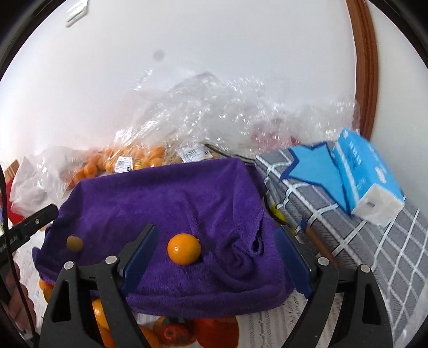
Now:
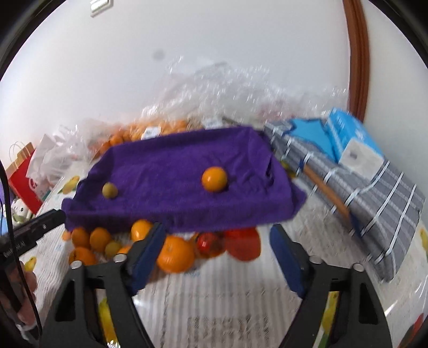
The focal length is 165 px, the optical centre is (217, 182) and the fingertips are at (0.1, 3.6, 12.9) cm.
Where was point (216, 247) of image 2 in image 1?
[183, 339]
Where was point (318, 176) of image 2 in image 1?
[325, 246]
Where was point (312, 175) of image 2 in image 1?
[318, 242]
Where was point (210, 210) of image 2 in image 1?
[176, 303]
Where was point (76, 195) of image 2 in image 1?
[44, 245]
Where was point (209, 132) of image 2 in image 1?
[187, 167]
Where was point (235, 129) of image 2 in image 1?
[219, 162]
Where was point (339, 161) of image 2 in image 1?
[352, 211]
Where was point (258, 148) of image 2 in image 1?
[246, 197]
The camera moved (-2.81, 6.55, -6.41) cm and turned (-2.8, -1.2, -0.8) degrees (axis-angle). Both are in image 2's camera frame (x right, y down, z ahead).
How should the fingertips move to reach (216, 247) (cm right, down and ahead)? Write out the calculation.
Match in image 1: (183, 339)
Lens distortion: too large to triangulate
Depth ~ 16.3 cm
Right of the camera ~ -0.1 cm
Down from the camera ~ 6.8 cm
From the fingertips = (right, down, depth) - fingertips = (-0.1, 6.8, 16.3) - (0.1, 3.6, 12.9) = (-0.2, 3.2, 3.4) cm
Would closing now pinch that exact spot? no
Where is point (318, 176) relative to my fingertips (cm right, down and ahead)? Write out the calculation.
Match in image 1: (325, 246)
Lens distortion: too large to triangulate
Depth ~ 19.5 cm
Right of the camera ~ 13.8 cm
Down from the camera ~ -0.7 cm
From the fingertips = (right, down, depth) - fingertips = (13.8, -0.7, 19.5) - (0.1, 3.6, 12.9) = (13.7, -4.3, 6.6) cm
Would closing now pinch that exact spot? no
